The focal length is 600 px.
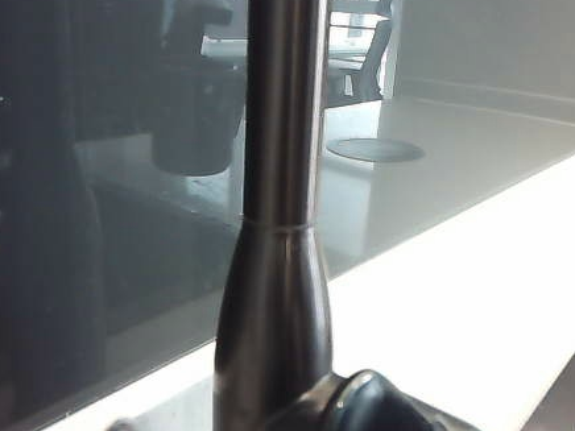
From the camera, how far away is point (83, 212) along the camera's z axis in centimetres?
22.5

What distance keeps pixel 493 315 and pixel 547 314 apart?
4.4 cm

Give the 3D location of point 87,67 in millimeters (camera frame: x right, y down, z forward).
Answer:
(-68, -51, 212)

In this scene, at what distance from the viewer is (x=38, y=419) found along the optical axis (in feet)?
0.756

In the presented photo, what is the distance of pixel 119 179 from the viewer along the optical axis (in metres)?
0.233

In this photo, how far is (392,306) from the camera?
41.2cm

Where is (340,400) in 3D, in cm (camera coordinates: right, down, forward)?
(0.9, 3.2, 10.5)

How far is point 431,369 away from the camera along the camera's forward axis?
0.365 metres

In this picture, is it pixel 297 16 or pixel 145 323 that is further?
pixel 145 323

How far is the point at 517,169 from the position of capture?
23.43 inches

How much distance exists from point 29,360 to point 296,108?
0.442 feet

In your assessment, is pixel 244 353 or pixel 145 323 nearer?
pixel 244 353

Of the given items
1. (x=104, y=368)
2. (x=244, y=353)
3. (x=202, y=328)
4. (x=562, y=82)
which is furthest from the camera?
(x=562, y=82)

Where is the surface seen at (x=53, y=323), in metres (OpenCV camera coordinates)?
(-0.084, 0.039, 0.227)

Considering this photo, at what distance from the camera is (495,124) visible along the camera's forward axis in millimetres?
521

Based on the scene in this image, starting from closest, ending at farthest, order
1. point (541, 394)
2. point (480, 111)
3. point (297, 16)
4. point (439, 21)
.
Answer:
point (297, 16) < point (541, 394) < point (439, 21) < point (480, 111)

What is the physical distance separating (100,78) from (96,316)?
9.0 cm

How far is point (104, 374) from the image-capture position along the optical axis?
9.80 inches

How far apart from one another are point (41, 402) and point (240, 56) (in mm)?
160

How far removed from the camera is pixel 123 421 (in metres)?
0.235

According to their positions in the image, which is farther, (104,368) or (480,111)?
(480,111)

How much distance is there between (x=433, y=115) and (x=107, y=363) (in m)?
0.284

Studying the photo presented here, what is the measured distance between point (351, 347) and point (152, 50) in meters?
0.227
